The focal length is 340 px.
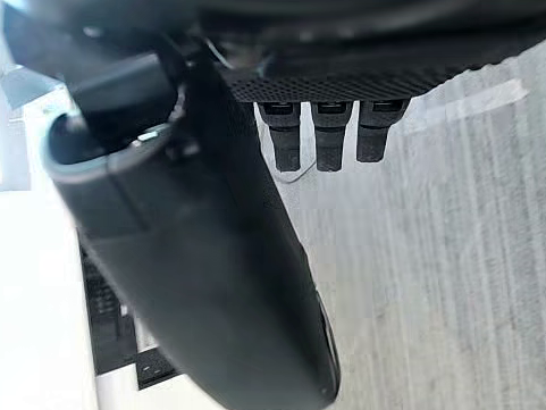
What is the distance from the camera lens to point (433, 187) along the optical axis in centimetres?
80.5

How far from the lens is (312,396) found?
0.071 m

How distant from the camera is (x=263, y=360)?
65mm

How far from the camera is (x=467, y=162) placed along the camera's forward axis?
720 millimetres

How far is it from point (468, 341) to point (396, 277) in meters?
0.234

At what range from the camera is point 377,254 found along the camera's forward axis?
101.1cm

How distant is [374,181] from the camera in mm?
982

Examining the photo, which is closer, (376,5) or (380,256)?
(376,5)

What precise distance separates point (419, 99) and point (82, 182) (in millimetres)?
888

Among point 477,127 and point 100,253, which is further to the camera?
point 477,127

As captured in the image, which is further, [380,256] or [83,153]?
[380,256]

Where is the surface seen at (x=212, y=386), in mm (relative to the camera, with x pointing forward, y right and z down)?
(67, -11, 34)

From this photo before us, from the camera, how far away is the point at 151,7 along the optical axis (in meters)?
0.048

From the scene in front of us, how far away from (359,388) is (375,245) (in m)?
0.533

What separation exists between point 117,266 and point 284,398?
0.042 metres

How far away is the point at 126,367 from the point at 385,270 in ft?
3.571

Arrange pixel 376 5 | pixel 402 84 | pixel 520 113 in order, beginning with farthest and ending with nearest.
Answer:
pixel 520 113 → pixel 402 84 → pixel 376 5

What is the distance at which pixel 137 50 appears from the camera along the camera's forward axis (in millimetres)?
51

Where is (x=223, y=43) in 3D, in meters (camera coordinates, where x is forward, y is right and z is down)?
(0.054, -0.008, -0.025)

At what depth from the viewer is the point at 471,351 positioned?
0.773m

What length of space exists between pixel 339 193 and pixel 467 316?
52.1 centimetres

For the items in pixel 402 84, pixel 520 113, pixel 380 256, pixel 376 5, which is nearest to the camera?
pixel 376 5

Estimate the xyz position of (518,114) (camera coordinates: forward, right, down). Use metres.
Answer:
(0.614, 0.471, -0.175)
